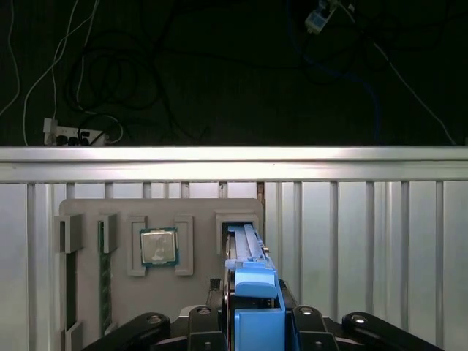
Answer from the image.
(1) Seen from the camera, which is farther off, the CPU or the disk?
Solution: The CPU.
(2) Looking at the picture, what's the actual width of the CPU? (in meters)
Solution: Roughly 0.036 m.
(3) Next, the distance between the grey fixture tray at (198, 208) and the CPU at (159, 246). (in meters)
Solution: Roughly 0.053 m.
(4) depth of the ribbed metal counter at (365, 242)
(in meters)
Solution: Roughly 0.312 m.
